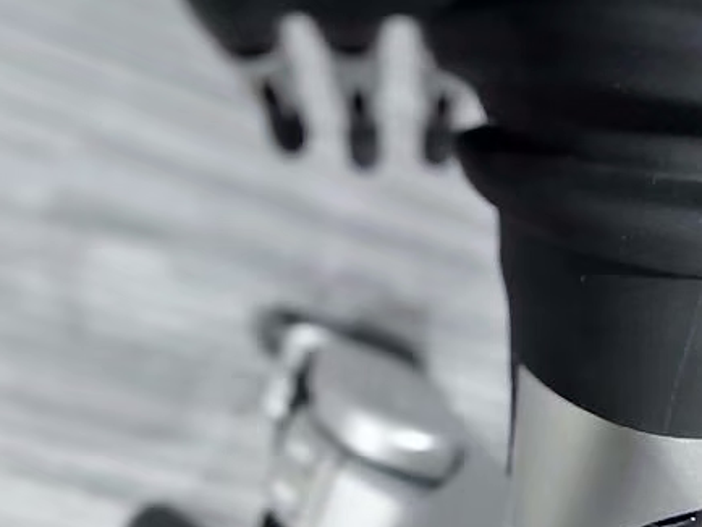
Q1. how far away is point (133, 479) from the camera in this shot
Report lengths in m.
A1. ~0.634 meters

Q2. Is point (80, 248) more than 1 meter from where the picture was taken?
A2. no

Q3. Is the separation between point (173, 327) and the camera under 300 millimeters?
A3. no

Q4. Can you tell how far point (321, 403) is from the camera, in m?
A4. ~0.305 meters

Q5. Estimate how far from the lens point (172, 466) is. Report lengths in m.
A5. ~0.634 meters

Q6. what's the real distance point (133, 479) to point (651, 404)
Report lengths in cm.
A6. ~66.3 centimeters

